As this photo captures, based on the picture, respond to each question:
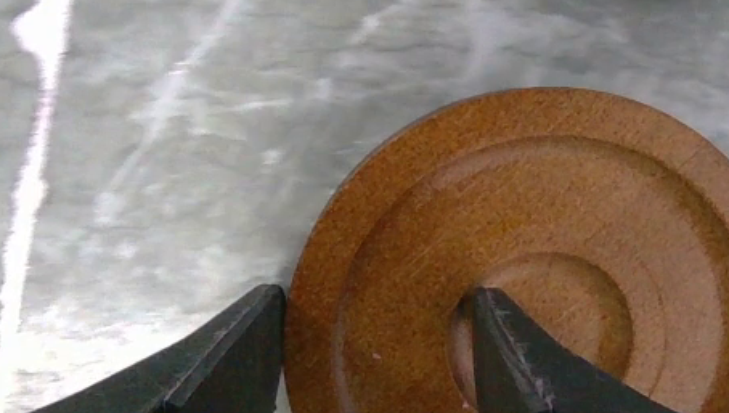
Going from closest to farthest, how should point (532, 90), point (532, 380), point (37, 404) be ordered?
point (532, 380) → point (532, 90) → point (37, 404)

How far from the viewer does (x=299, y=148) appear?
0.150 metres

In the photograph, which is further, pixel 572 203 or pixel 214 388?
pixel 572 203

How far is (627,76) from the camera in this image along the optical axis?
0.483ft

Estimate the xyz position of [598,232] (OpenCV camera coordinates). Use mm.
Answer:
(49, 5, 142)

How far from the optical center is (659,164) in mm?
138

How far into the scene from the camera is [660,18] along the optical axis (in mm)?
145

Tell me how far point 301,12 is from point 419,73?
0.091 feet

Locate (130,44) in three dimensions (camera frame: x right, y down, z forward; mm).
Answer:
(-48, -33, 147)

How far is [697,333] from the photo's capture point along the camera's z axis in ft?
0.473

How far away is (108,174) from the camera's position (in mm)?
151

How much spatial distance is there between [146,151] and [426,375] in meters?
0.076

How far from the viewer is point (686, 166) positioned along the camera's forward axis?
137 millimetres

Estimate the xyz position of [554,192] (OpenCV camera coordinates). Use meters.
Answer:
(0.039, -0.003, 0.141)

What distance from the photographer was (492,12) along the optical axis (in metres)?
0.145

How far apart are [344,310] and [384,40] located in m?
0.057

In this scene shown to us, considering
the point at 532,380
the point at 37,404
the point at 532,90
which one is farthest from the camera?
the point at 37,404

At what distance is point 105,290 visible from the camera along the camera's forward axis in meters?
0.155

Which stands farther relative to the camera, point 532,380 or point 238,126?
point 238,126

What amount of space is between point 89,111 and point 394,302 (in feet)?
0.247

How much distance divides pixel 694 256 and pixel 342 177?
0.076m

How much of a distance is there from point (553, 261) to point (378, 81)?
53mm
